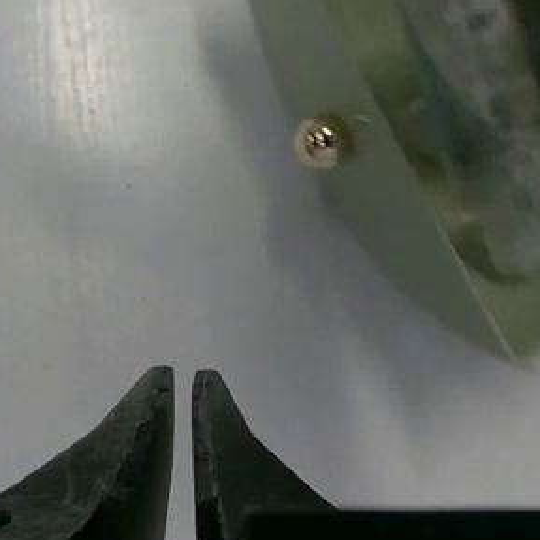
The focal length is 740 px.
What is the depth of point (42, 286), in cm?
32.1
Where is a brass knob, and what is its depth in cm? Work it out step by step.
Location: (320, 142)
Opposite edges: (297, 155), (347, 130)
Size in pixels = √((347 - 297)² + (155 - 130)²) = 56 px
True size ≈ 2.2 cm
Depth = focal length × true size / size in pixels = 740 × 2.2 / 56 = 29.1 cm
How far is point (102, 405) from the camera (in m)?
0.32
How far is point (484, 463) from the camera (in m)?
0.35
